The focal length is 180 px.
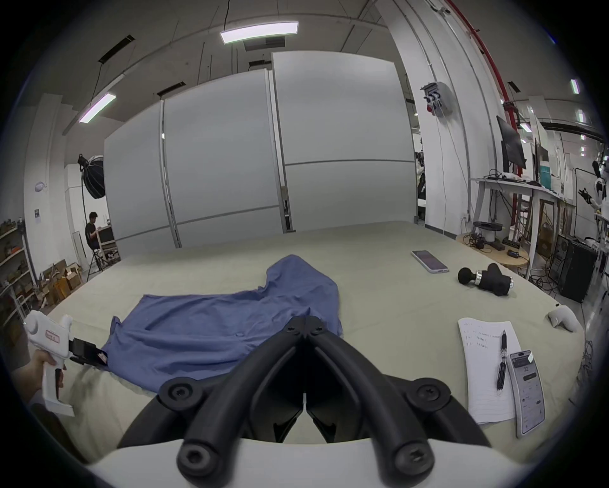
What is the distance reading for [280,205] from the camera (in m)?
1.377

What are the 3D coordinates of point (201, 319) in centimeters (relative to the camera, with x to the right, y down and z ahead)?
(-24.2, 17.6, 35.7)

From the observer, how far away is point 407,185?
1414 millimetres

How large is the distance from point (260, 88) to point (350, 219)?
1.339 meters

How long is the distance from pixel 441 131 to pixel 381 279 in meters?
2.186

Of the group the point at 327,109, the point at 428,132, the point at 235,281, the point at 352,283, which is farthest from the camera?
the point at 428,132

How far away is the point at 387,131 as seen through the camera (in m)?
1.256

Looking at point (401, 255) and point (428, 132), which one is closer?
point (401, 255)

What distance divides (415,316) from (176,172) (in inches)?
69.12

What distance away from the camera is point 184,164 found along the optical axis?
3.913 ft

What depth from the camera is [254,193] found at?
4.378 ft

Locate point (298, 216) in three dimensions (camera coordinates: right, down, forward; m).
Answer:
(-0.045, -0.217, 1.404)

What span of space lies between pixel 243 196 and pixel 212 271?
875 millimetres

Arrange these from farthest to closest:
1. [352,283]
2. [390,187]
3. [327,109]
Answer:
[390,187], [327,109], [352,283]

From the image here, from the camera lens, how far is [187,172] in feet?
3.990

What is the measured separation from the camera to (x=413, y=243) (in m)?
0.664

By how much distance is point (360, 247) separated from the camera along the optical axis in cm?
68.5

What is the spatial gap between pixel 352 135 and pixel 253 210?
100.5cm

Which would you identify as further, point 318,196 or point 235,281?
point 318,196

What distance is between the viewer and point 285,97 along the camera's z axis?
1111 mm

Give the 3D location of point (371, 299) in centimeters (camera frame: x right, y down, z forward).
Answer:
(15.4, 12.4, 38.3)

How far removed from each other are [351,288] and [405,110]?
1.758m

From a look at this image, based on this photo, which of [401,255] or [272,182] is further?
[272,182]
